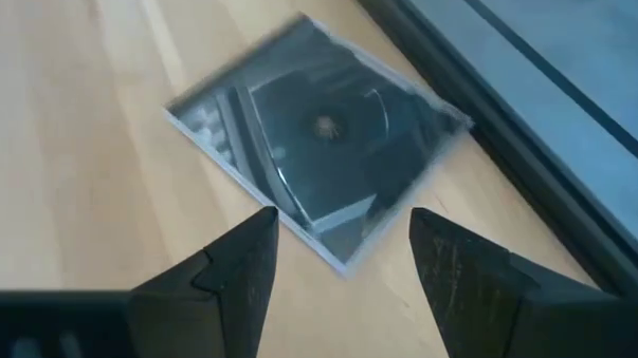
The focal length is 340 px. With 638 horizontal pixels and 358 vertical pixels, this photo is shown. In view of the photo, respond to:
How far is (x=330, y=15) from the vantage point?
10.68 inches

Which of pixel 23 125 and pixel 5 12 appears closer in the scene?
pixel 23 125

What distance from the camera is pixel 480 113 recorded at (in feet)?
0.713

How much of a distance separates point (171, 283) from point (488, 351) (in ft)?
0.207

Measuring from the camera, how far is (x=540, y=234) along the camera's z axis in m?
0.193

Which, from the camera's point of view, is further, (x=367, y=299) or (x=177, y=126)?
(x=177, y=126)

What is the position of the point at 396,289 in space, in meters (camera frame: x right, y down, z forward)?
(0.039, 0.056, 0.175)

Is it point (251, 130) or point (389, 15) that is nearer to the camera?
point (251, 130)

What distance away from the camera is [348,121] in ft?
0.720

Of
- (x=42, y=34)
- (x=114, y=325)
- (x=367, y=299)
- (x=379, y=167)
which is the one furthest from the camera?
(x=42, y=34)

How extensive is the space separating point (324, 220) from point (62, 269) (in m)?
0.136

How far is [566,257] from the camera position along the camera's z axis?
0.615ft

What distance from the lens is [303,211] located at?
0.190 m

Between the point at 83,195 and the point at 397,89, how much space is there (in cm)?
20.4

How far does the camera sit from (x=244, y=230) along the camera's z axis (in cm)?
9.1

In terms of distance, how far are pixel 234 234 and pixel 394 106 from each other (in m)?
0.168

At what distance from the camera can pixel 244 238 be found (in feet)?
0.281

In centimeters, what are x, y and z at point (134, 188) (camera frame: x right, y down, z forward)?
(-10.5, 0.5, 19.3)

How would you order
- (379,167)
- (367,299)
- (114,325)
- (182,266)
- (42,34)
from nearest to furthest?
(114,325), (182,266), (367,299), (379,167), (42,34)

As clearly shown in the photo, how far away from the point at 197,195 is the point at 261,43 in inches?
5.03

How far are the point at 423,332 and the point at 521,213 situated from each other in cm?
9.1

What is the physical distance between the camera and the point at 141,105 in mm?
221

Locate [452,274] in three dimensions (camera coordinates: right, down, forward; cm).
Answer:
(3.1, 2.2, 8.1)
